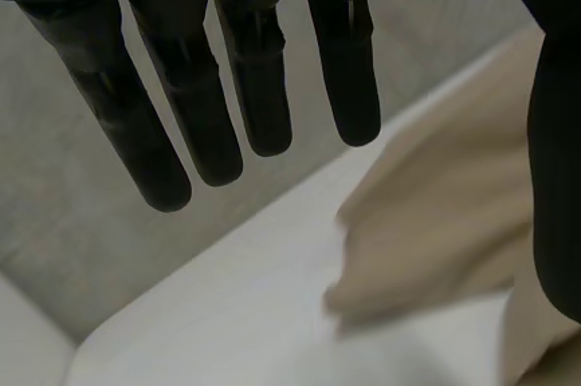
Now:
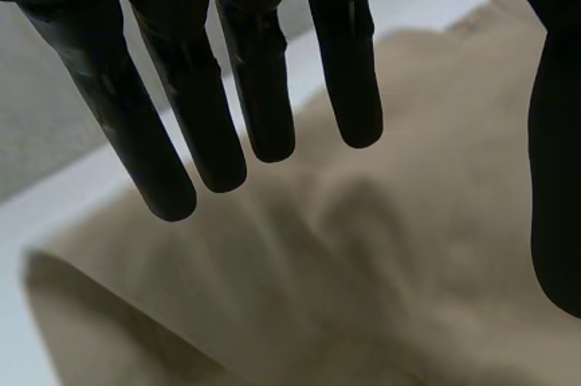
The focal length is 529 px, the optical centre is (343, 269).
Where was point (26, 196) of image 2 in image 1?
[285, 200]
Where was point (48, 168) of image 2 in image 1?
[301, 174]
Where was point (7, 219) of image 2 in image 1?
[275, 221]
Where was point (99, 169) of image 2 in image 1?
[352, 171]
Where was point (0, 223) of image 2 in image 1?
[270, 225]
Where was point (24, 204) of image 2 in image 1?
[287, 207]
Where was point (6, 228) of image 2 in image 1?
[278, 229]
